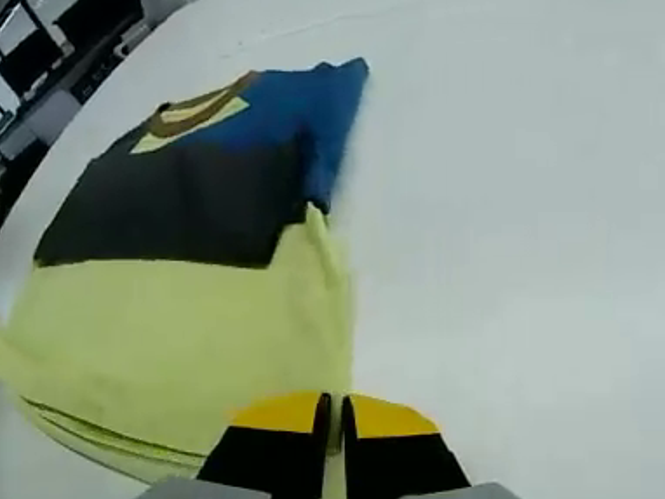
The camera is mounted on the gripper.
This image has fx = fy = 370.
Question: Please compute the straight-line distance between the spot at (418, 246) and the spot at (206, 155). (in cm) Digits only.
Answer: 19.4

Question: The spot at (359, 338) vs the spot at (206, 155): is the first one farther from the camera?
Answer: no

Question: Let me check the distance from the spot at (423, 37) to the spot at (359, 338). (in cm) Digits only.
Answer: 30.0

Question: depth of the spot at (218, 61)
(in cm) Digits only.
Answer: 45.6

Question: Find the real distance, not the image one, between the spot at (559, 159) and the spot at (314, 341). (in cm) Digits only.
Answer: 17.0

Question: How much farther from the viewer is the spot at (423, 37) than the spot at (314, 341)? (in cm) Digits only.
Answer: 14.4

